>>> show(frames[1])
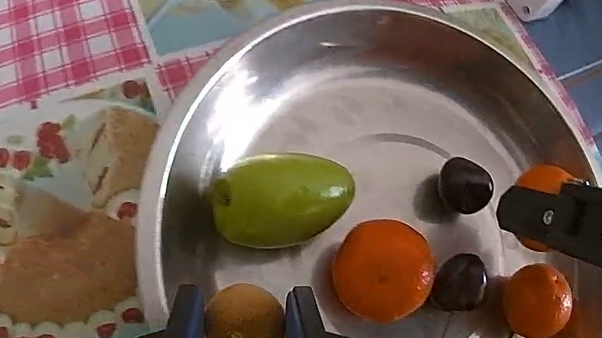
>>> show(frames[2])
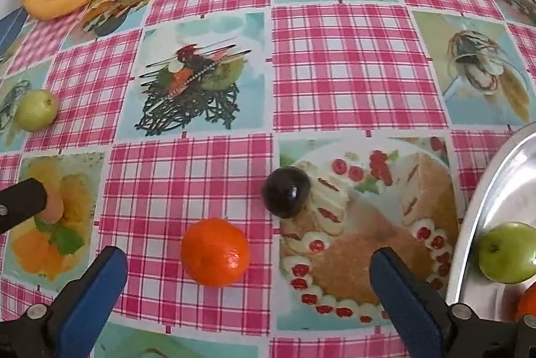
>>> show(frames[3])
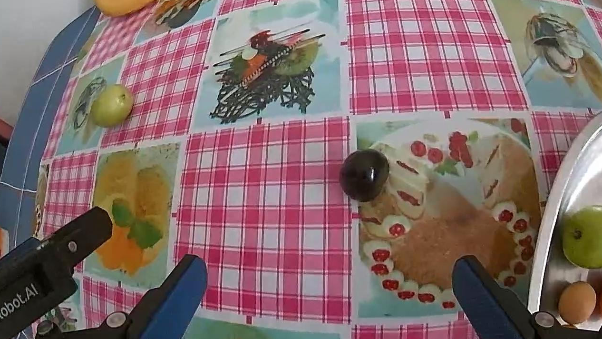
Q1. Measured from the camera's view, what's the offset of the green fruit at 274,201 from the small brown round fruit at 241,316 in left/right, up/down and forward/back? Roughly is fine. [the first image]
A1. right 12 millimetres; up 30 millimetres; forward 40 millimetres

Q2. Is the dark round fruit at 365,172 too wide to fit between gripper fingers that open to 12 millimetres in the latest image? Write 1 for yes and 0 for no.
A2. 1

